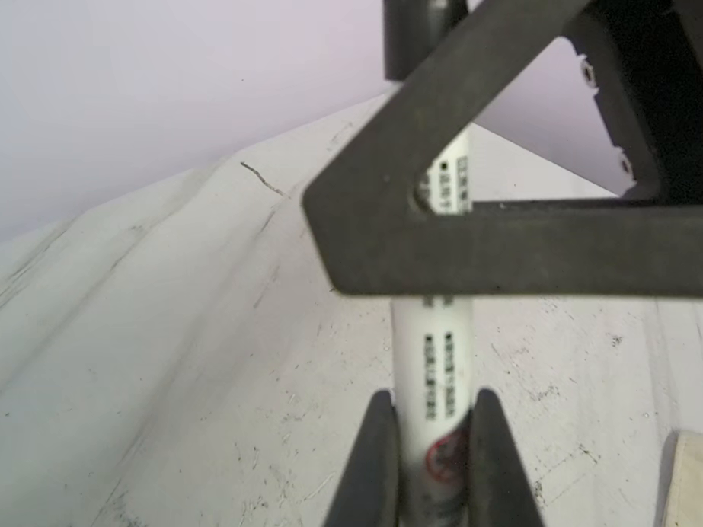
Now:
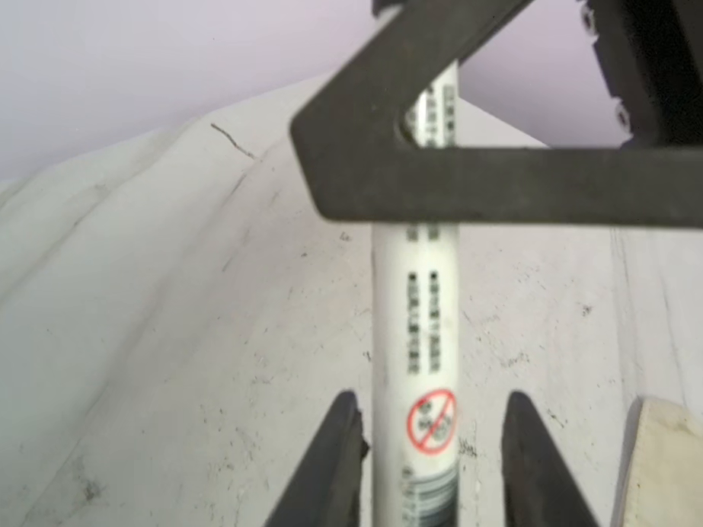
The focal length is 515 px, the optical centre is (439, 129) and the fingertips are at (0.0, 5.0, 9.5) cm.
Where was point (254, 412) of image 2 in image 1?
[286, 449]
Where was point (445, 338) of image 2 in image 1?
[460, 388]
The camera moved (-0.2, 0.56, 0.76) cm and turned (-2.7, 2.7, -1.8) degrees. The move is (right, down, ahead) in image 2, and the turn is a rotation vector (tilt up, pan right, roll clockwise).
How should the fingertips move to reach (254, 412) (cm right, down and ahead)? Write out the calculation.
In image 1: (286, 449)
Lens distortion: small
Corrected for the turn = (286, 449) rotated by (2.7, -2.7, 1.8) degrees = (254, 416)
Disparity in y = 416 − 412 = 4 px, too small to triangulate
Depth by eye ≈ 29.8 cm
Right of the camera ≈ -10.7 cm
Down from the camera ≈ 15.3 cm
From the fingertips = (right, down, depth) − fingertips = (-10.7, 15.3, 29.8) − (0.0, 5.0, 9.5) = (-10.7, 10.3, 20.3) cm
Between the fingers? no
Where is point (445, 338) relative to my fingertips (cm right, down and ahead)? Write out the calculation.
In image 1: (460, 388)
Lens distortion: small, but non-square pixels can throw off triangulation
Depth by eye ≈ 7.8 cm
Right of the camera ≈ 0.1 cm
Down from the camera ≈ 3.0 cm
From the fingertips = (right, down, depth) − fingertips = (0.1, 3.0, 7.8) − (0.0, 5.0, 9.5) = (0.1, -2.0, -1.7) cm
Between the fingers? no
